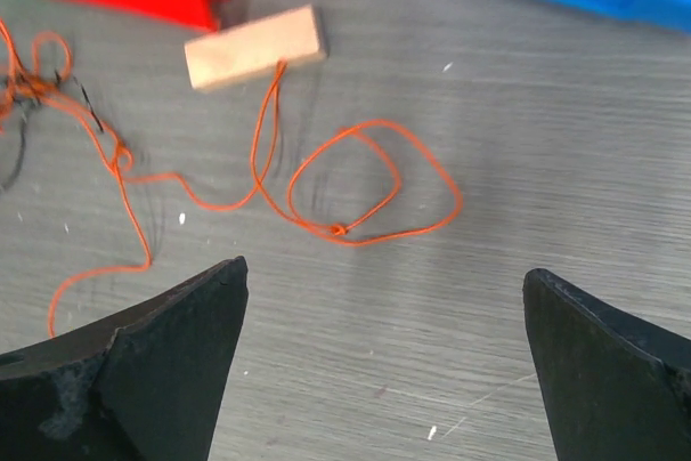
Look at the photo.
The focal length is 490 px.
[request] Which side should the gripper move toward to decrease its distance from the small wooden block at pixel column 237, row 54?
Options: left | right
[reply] left
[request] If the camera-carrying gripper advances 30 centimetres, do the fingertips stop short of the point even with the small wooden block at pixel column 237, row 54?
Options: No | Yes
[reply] No
